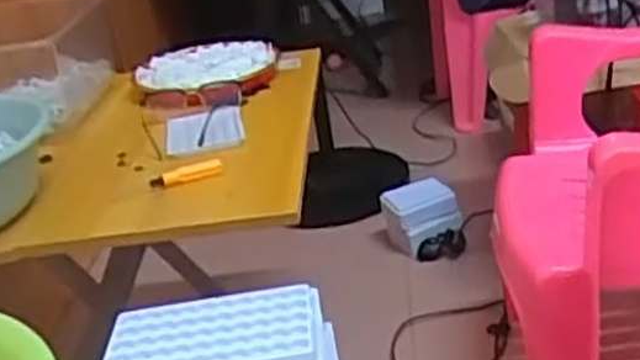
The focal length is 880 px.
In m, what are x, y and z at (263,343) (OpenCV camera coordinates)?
(-0.032, 0.095, 0.516)

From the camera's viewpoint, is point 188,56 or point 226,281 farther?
point 226,281

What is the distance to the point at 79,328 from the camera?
48.45 inches

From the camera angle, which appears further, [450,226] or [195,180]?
[450,226]

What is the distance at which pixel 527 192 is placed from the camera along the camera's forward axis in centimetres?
127.5

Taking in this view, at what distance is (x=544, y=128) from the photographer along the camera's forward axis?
147.6cm

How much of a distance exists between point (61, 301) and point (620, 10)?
3.323 ft

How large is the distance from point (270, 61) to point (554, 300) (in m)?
0.553

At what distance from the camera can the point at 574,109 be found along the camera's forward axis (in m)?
1.446

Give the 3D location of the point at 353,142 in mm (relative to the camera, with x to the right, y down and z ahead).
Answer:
(84, -92, 2171)

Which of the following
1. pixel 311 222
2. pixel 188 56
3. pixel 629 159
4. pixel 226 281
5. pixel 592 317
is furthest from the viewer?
pixel 311 222

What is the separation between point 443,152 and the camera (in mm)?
2168

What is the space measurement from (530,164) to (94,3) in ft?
2.178

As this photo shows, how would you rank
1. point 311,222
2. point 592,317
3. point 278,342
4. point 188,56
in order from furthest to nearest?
point 311,222 > point 188,56 > point 592,317 > point 278,342

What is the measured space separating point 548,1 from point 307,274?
715 millimetres

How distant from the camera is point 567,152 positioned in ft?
4.348

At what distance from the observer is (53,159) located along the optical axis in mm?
1103

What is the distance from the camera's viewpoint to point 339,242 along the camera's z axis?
1821 mm

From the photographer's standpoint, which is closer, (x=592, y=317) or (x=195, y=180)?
(x=195, y=180)

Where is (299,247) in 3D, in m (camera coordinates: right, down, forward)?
(-0.040, 0.136, 1.776)

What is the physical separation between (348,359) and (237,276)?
1.418ft

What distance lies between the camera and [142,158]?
1.072m

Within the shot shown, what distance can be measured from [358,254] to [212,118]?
0.730 metres
